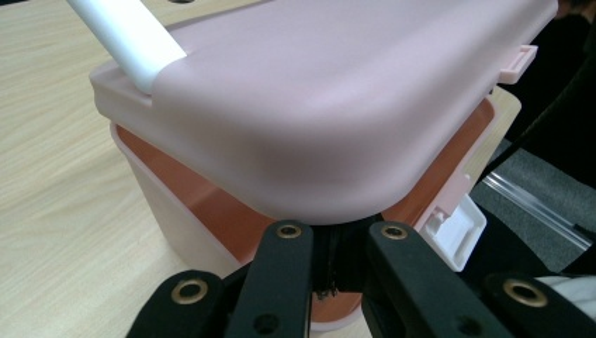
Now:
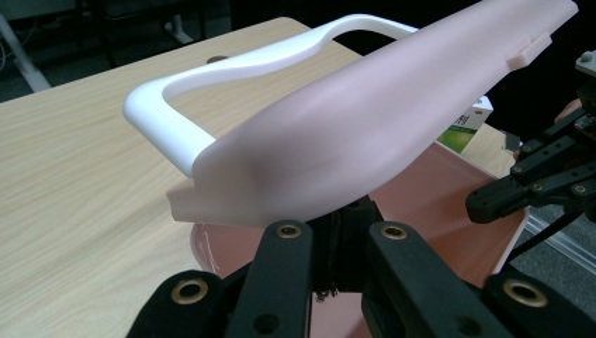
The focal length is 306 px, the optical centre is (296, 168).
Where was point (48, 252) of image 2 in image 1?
out of view
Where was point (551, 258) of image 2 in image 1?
[518, 217]
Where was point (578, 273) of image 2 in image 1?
[541, 230]
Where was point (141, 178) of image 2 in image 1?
[83, 106]
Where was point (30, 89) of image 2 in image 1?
out of view
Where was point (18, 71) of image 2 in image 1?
out of view
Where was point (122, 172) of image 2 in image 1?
[61, 100]
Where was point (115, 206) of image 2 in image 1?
[51, 133]
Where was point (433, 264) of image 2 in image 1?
on the gripper
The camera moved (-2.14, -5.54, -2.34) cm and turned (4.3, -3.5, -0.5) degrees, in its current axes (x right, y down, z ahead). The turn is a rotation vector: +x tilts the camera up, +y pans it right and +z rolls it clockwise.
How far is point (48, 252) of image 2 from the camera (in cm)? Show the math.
Same point in image 1: out of view, so can't triangulate
Estimated depth ≈ 29.4 cm
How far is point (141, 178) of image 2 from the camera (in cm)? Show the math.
Same point in image 1: (83, 106)
Lens distortion: small
Without the rotation = (83, 106) rotated by (-4.3, 3.5, 0.5) degrees = (112, 130)
Disparity in y = 130 - 178 = -48 px
Pixels from centre = 130 - 168 = -38 px
Depth = (focal length · move down - pixels from centre · move ahead) / disparity = (306 · (-5.54) - (-38) · (-2.34)) / (-48) = (-1695.24 - 88.92) / (-48) = -1784.16 / (-48) = 37.2 cm
